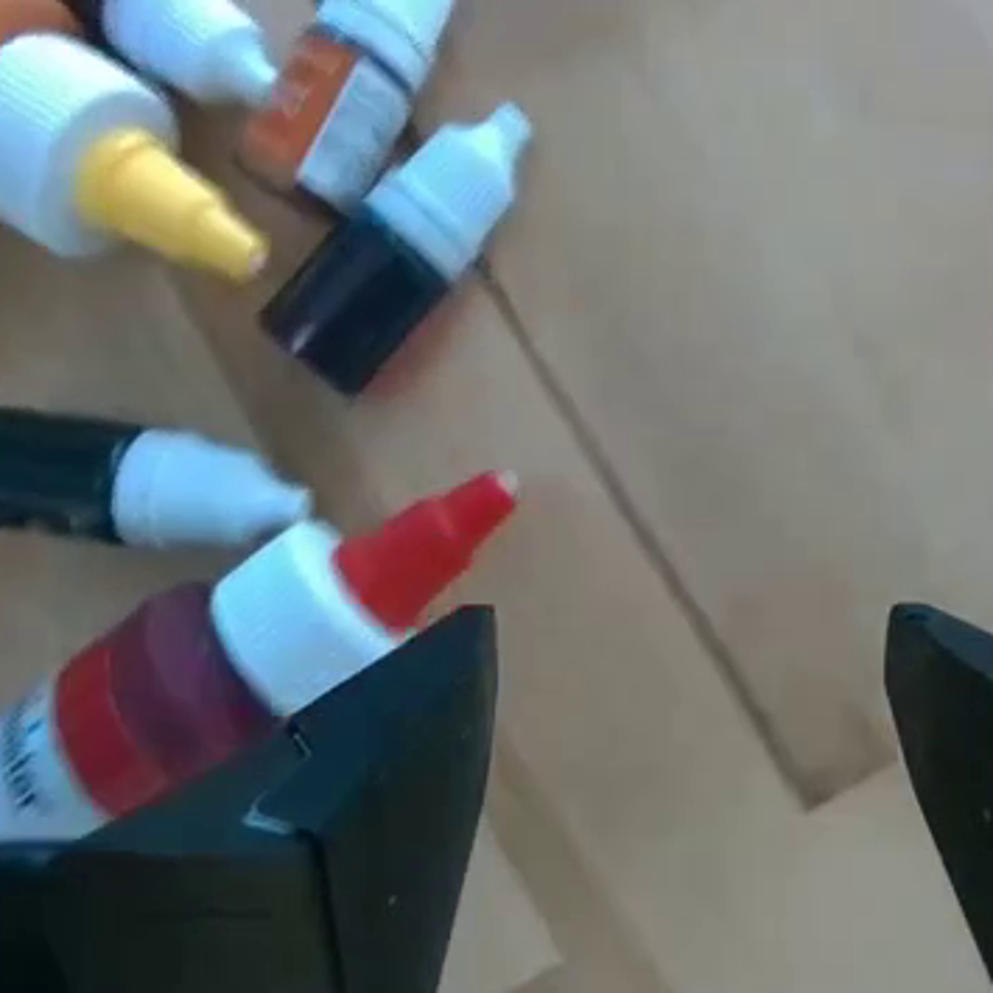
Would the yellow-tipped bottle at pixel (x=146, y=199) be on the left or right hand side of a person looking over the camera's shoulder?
left
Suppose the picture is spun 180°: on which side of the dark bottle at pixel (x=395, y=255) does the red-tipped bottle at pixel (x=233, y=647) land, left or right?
right
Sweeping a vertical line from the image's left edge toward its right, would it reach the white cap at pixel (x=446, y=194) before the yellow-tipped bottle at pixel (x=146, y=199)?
no
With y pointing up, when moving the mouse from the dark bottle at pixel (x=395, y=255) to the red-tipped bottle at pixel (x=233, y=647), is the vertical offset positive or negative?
negative
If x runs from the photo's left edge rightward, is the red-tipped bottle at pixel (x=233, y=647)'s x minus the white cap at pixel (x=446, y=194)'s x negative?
yes
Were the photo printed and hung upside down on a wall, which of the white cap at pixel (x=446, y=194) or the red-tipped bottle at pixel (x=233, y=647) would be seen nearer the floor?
the white cap
